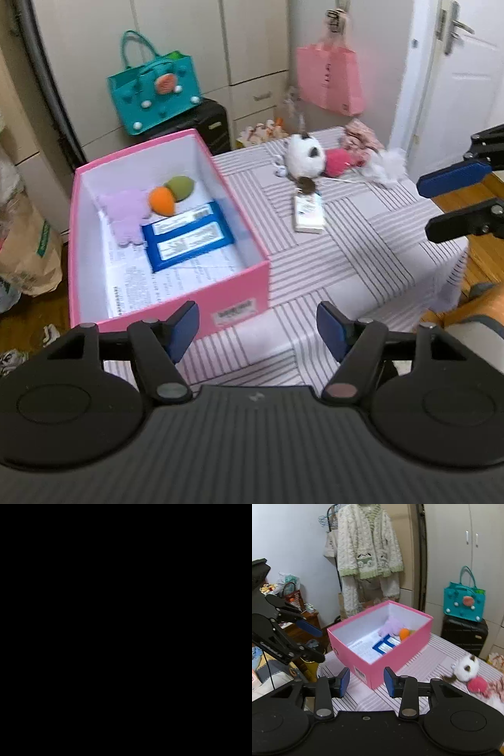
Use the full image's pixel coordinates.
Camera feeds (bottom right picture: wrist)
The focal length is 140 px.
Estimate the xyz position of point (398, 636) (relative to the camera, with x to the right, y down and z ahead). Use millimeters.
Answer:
(79, 26, 551)

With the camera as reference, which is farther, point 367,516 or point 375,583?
point 375,583

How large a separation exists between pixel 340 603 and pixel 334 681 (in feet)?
5.285

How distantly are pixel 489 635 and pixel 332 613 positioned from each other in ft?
5.562

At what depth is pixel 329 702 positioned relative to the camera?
6.2cm

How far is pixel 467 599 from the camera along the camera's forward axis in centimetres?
78.5

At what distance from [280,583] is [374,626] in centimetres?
101.4

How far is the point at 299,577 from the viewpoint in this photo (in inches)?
48.52

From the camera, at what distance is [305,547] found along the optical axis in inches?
44.90

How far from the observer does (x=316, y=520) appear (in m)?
1.068

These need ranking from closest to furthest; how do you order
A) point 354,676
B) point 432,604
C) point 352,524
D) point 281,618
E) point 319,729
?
point 319,729 → point 281,618 → point 354,676 → point 352,524 → point 432,604

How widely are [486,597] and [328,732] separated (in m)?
1.206

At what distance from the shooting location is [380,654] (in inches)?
18.78

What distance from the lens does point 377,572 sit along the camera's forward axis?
1061 millimetres

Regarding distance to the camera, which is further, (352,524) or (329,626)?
(329,626)

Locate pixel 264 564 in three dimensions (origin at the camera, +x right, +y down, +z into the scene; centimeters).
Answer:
(-18.2, -11.1, 16.3)

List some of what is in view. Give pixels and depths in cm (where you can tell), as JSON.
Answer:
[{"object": "black suitcase", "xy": [464, 636], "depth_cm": 88.0}, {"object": "purple plush", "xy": [392, 625], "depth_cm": 55.4}, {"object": "pink pom-pom", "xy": [477, 685], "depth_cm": 31.2}, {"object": "striped table", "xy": [427, 659], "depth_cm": 45.5}, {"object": "robe", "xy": [368, 552], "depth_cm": 94.9}, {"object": "orange toy", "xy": [404, 633]}]

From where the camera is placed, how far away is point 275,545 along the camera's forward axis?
900 mm
